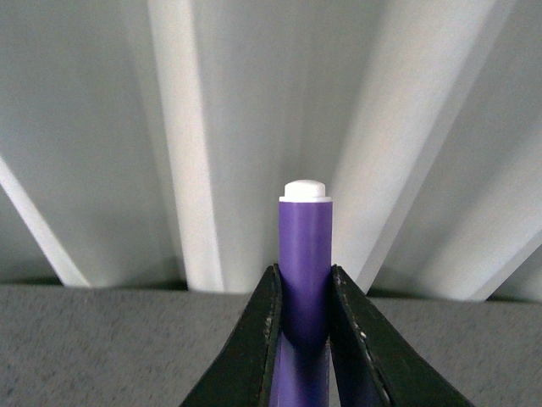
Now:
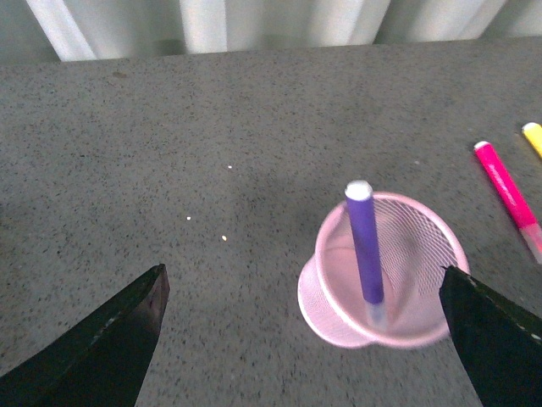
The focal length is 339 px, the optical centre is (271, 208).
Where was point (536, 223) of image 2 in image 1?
out of view
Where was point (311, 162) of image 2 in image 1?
out of view
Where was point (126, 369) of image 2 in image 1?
on the gripper
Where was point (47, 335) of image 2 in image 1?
out of view
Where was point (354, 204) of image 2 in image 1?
out of view
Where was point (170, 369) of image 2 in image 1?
out of view
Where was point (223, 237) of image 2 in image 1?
out of view
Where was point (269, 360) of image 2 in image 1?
out of view
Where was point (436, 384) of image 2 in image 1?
out of view
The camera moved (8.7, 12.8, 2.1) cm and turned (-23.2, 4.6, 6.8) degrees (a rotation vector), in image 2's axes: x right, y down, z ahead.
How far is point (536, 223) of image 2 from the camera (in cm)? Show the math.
In image 1: out of view, so can't triangulate
Estimated depth ≈ 31.8 cm
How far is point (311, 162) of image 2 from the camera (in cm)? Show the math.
In image 1: out of view, so can't triangulate
Estimated depth ≈ 34.0 cm
